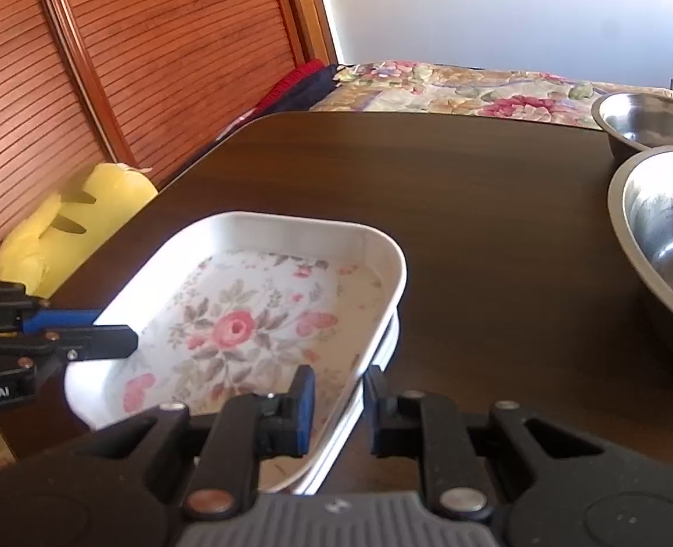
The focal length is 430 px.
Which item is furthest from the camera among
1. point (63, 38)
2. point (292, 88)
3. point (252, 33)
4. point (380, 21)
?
point (380, 21)

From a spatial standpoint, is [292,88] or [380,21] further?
[380,21]

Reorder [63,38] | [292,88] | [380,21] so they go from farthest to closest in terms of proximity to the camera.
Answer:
[380,21] → [292,88] → [63,38]

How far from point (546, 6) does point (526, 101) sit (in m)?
0.95

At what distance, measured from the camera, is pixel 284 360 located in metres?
0.17

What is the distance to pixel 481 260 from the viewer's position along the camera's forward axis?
25.2 centimetres

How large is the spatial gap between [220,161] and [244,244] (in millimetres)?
277

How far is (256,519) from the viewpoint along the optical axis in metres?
0.05

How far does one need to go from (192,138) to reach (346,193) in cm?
79.9

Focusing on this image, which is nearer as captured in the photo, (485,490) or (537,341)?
(485,490)

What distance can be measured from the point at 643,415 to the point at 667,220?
12.2 centimetres

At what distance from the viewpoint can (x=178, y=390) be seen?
169 mm

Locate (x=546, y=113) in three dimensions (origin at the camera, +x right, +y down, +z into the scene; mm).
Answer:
(527, -403, 937)

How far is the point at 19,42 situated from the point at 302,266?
852mm

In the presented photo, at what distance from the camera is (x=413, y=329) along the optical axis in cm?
22.7

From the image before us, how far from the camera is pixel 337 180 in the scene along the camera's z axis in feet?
1.19

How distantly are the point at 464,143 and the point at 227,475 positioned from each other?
358 mm

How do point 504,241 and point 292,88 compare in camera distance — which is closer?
point 504,241

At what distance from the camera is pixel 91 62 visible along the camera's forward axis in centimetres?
70.9

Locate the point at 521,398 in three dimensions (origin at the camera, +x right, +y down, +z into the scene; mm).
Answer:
(86, 58, 181)

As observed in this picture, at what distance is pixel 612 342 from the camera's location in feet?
0.61

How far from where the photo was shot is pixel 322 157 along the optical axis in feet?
1.31

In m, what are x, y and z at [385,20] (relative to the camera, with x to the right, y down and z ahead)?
(0.247, -1.294, 1.919)
